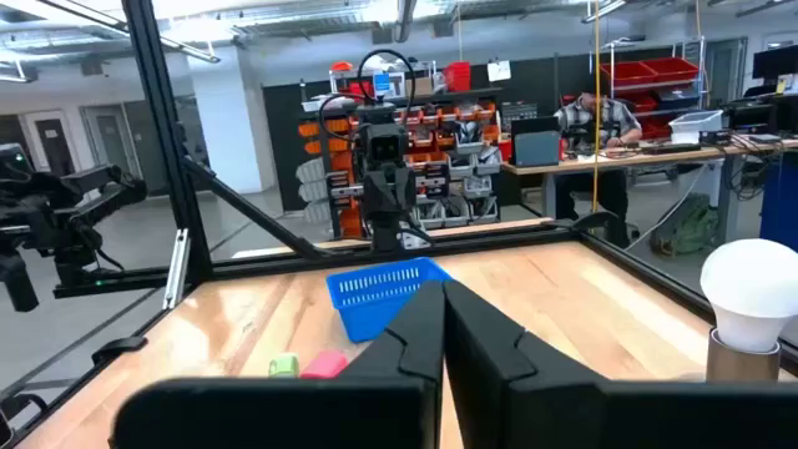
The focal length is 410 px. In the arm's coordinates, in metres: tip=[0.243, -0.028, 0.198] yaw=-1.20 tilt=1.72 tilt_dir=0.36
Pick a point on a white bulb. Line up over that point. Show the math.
White bulb: pixel (749, 272)
Where the gripper would land: below the image
Error right in the image ≈ 0.212 m
Error up in the image ≈ 0.148 m
Image right, in the arm's axes = (cos(yaw), sin(yaw)) = (cos(-1.20), sin(-1.20)) = (0.362, -0.932)
Image up, in the arm's axes = (-sin(yaw), cos(yaw)) = (0.932, 0.362)
Move = error right × image right + error up × image up = 0.212 × (0.362, -0.932) + 0.148 × (0.932, 0.362) = (0.215, -0.144) m
Target = tip + move = (0.243, -0.028) + (0.215, -0.144) = (0.458, -0.172) m
Length of the move = √(0.215² + (-0.144)²) = 0.259 m
Lined up to begin with (within 0.02 m)? 0.259 ≥ 0.02, so no
